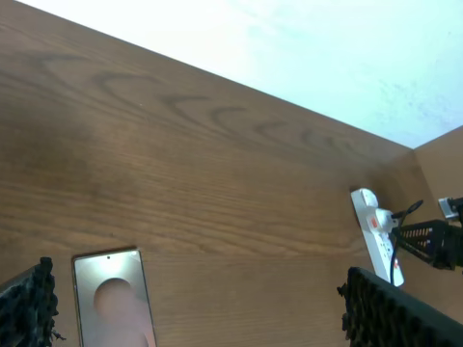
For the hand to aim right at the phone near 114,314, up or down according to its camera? Down.
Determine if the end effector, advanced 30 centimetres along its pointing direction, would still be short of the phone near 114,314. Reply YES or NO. NO.
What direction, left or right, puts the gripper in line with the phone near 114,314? Left.
